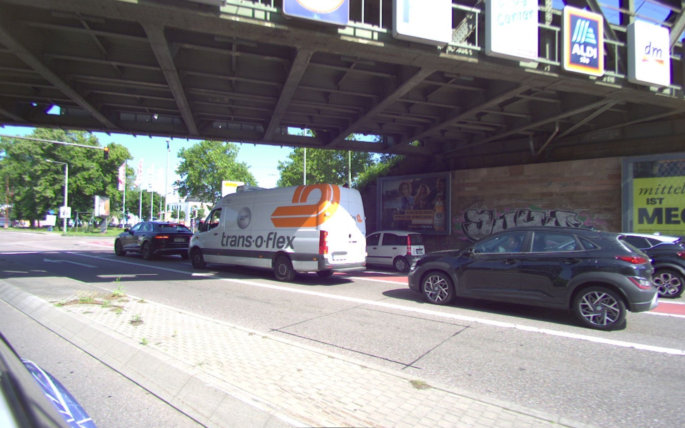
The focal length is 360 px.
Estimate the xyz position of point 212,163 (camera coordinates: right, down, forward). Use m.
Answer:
(-16.19, -6.26, 46.06)

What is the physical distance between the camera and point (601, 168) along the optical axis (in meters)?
13.1

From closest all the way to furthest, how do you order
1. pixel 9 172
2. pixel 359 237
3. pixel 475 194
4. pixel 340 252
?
pixel 340 252
pixel 359 237
pixel 475 194
pixel 9 172

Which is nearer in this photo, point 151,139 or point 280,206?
point 280,206

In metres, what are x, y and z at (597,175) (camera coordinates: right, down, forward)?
(9.60, -1.33, 13.11)

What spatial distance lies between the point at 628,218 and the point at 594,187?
1547 millimetres

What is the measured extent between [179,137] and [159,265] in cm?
508

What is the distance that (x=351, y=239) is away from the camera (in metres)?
9.50

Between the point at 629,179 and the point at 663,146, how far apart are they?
2.66 m

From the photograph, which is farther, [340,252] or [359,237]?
[359,237]

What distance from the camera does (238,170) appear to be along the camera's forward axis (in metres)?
50.4

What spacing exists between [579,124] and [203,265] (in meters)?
15.1

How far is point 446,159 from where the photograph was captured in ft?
59.0

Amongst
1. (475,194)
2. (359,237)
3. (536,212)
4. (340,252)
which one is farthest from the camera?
(475,194)

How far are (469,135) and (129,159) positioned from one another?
7918cm

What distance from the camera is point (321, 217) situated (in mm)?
8962

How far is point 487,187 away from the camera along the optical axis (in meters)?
15.5

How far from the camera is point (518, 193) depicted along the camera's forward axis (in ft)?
48.3

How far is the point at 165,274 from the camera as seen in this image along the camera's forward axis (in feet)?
36.3

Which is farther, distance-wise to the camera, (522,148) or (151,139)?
(522,148)

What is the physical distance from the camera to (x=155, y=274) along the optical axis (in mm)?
10924

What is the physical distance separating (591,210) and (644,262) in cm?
932

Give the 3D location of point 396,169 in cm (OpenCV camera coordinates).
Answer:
(305, -214, 1830)
